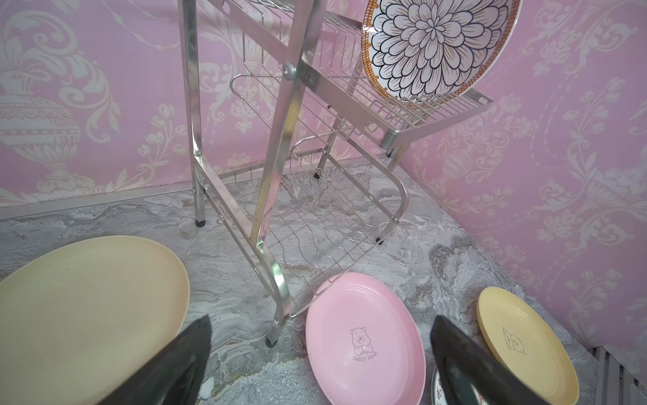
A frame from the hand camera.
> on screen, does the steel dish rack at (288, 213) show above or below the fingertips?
In the shot, the steel dish rack at (288, 213) is above the fingertips.
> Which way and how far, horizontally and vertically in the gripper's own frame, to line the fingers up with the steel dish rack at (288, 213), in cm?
To line the gripper up with the steel dish rack at (288, 213) in its own frame, it should move 6.7 centimeters to the left and 16.5 centimeters down.
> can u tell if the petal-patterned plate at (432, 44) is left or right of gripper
Going by the photo, right.
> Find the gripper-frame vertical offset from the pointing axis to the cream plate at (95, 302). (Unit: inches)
The gripper's vertical error to the cream plate at (95, 302), expressed in its own frame, is 6.0 inches down.
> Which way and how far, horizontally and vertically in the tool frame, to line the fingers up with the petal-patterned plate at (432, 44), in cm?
The sideways and vertical offset from the gripper's axis to the petal-patterned plate at (432, 44) is 12.8 centimeters to the right and 11.8 centimeters up.
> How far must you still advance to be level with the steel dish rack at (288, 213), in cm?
37.7 centimeters forward.
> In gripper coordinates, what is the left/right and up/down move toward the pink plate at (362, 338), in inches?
The alignment correction needed for the pink plate at (362, 338) in the gripper frame is 2.8 inches to the right and 10.9 inches down.
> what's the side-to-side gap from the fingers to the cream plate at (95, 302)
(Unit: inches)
11.2 inches to the left to line up with the cream plate at (95, 302).
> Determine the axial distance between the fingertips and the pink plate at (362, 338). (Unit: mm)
179 millimeters ahead.
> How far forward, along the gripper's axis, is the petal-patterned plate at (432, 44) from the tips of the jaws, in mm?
The petal-patterned plate at (432, 44): 235 millimeters.
